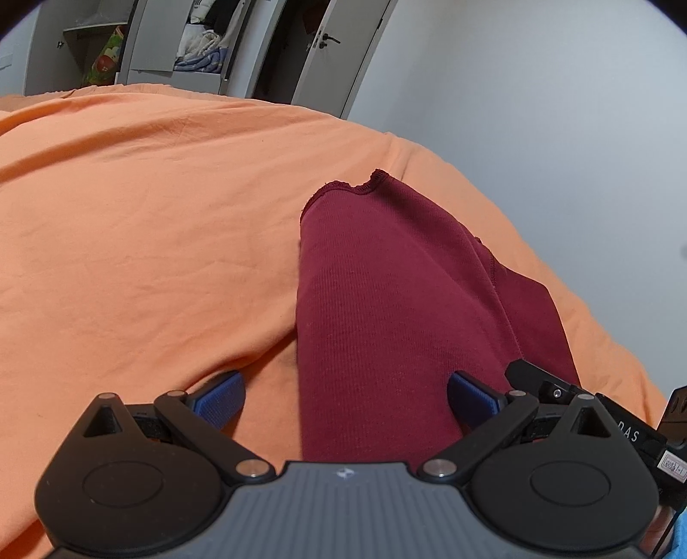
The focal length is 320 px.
Operator: Looking at this photo, what's the depth of point (133, 331)? Answer in a sentence.
Robot: Point (133, 331) sits about 0.14 metres away.
Operator: I want to know how far point (283, 157) is from the camera. Tell me briefly.
Robot: Roughly 0.41 metres from the viewpoint.
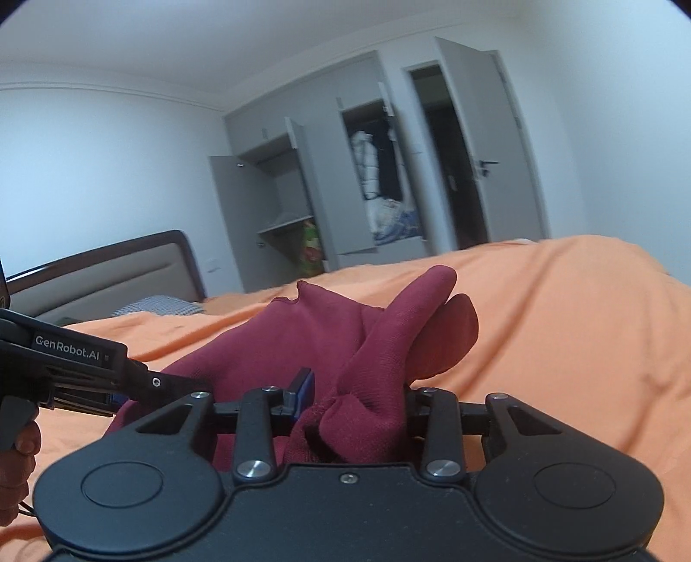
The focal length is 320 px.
Operator: Looking at this photo, what's the depth of point (199, 89)? Answer in a sentence.
Robot: Point (199, 89) sits about 2.69 metres away.
Operator: I want to know how far point (309, 138) is from the camera. Tell me briefly.
Robot: Roughly 2.91 metres from the viewpoint.
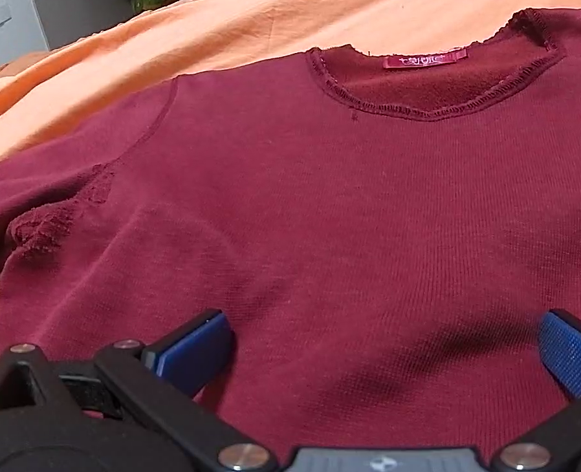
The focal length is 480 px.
Operator: Looking at this photo, what's the depth of point (182, 78)? Answer in a sentence.
Robot: Point (182, 78) sits about 0.34 metres away.
Operator: I want to know how far point (120, 113) is from the camera. Tell me briefly.
Robot: Roughly 0.32 metres from the viewpoint.
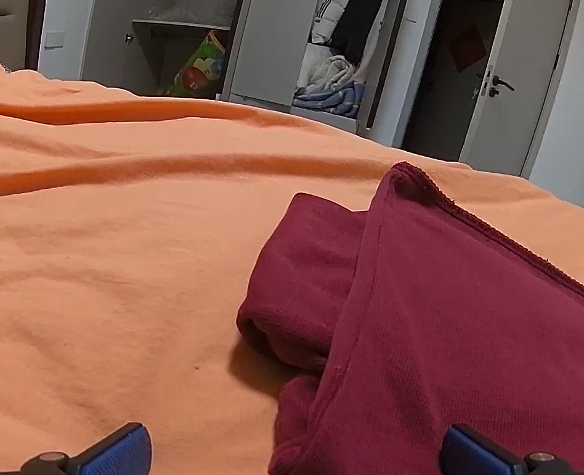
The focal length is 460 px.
Operator: Looking at this photo, what's the depth of point (33, 39)? Answer in a sentence.
Robot: Point (33, 39) sits about 1.79 metres away.
Operator: I want to know how far point (129, 2) is from the camera. Tell me briefly.
Robot: Roughly 2.82 metres from the viewpoint.
